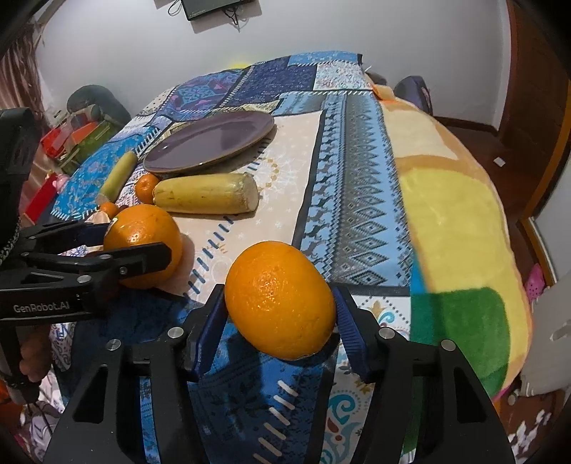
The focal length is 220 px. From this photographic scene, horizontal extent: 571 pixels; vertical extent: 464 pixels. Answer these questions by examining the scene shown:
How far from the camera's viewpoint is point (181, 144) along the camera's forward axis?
30.1 centimetres

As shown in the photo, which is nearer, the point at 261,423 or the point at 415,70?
the point at 261,423

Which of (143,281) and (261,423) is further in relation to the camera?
(143,281)

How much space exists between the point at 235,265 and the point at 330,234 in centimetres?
8.1

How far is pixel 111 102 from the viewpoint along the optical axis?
99.1 centimetres

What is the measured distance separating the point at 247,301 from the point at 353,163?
0.175 metres

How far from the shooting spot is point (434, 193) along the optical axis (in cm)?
16.4

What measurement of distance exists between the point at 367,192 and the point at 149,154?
30.0 centimetres

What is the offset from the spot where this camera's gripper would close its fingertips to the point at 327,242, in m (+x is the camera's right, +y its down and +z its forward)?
(0.034, -0.032, 0.029)

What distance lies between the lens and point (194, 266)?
16.3cm

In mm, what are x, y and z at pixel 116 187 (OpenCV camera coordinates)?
(-250, -76, 267)

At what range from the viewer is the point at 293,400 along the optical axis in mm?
96

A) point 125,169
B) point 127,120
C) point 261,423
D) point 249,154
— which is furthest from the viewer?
point 127,120

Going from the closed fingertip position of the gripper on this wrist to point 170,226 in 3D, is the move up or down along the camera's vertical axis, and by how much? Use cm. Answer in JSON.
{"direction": "up", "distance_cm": 4.4}

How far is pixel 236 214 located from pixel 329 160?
0.109 metres

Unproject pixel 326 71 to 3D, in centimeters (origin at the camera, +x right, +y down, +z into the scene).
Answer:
(11.1, -38.5, 40.1)

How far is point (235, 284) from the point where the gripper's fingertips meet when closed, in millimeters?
38

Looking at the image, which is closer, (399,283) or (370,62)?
(399,283)

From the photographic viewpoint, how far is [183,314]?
13.7cm

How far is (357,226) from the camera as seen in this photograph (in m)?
0.159

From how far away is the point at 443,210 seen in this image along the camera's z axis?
6.00 inches

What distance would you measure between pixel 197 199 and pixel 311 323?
144mm

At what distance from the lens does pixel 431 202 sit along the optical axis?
0.520ft

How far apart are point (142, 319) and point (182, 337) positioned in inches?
3.78

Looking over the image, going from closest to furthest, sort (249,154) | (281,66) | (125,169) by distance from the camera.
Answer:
(249,154)
(125,169)
(281,66)

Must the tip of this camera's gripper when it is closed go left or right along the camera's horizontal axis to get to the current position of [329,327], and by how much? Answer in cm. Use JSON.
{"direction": "right", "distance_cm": 2.3}

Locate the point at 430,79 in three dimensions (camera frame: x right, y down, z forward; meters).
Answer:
(1.021, -1.061, 0.928)
